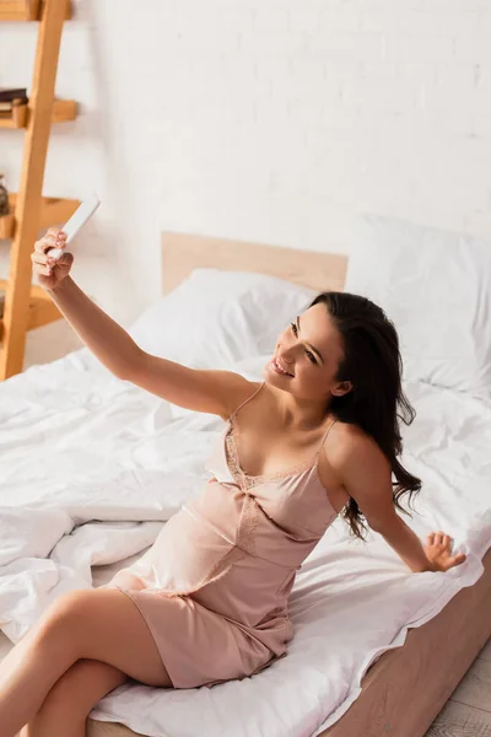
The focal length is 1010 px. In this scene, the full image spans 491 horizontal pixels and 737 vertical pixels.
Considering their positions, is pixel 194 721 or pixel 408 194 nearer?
pixel 194 721

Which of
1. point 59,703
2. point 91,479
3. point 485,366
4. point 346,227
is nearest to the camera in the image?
point 59,703

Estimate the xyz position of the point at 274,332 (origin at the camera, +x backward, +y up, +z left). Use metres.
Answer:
(-2.82, 0.10, -0.08)

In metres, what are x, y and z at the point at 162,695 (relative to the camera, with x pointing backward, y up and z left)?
(-1.37, -0.44, 0.11)

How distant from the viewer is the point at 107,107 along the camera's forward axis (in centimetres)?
329

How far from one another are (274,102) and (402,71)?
1.36 ft

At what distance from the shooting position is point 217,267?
10.6 ft

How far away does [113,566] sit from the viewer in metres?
1.75

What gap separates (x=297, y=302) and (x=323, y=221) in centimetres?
28

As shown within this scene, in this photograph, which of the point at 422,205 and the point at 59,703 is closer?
the point at 59,703

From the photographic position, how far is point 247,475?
1504 millimetres

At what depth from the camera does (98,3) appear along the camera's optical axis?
10.4 ft

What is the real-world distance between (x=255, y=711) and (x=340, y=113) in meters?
1.97

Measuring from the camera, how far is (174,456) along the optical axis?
216 centimetres

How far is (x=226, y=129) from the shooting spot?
10.2ft

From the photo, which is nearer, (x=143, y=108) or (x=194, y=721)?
(x=194, y=721)

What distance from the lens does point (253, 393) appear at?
5.22ft

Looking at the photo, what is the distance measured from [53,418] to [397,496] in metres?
1.07

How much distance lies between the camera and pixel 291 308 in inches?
114

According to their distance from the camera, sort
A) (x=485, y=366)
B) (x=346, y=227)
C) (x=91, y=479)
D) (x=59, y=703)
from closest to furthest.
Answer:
(x=59, y=703) < (x=91, y=479) < (x=485, y=366) < (x=346, y=227)

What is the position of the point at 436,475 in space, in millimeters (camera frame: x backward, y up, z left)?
(-2105, -223, -397)

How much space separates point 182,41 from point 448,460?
1633mm

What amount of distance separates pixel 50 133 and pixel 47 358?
823mm
